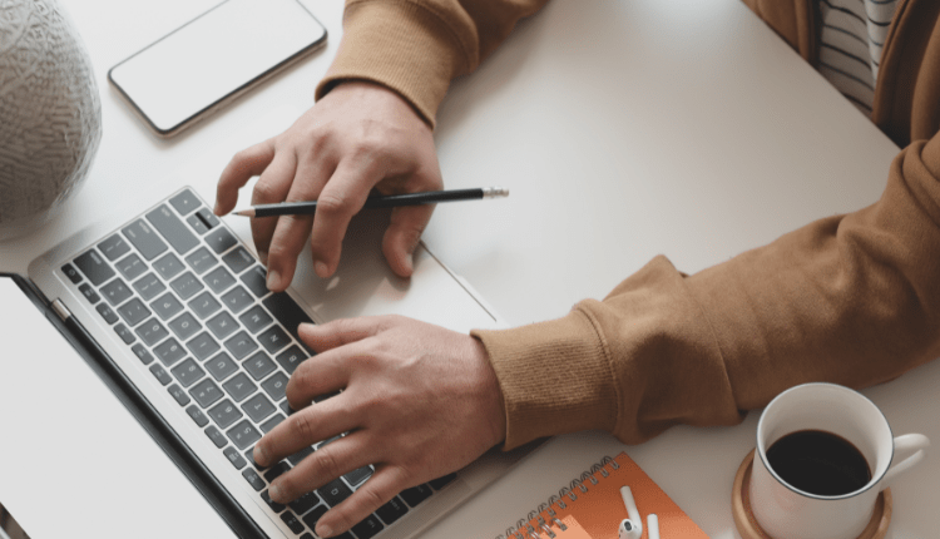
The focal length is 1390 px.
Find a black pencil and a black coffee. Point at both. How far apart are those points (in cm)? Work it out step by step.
Black pencil: pixel (379, 202), depth ≈ 93.9 cm
Black coffee: pixel (819, 463), depth ≈ 79.4 cm
Difference in the image plane ≈ 30.3 cm
Depth difference = 93.9 − 79.4 = 14.5 cm
Distance = √(difference in the image plane² + depth difference²) = √(30.3² + 14.5²) = 33.6 cm
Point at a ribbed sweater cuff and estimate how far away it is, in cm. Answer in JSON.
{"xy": [552, 377], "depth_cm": 85.3}
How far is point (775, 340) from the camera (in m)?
0.863
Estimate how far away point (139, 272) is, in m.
0.913
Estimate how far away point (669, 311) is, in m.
0.868
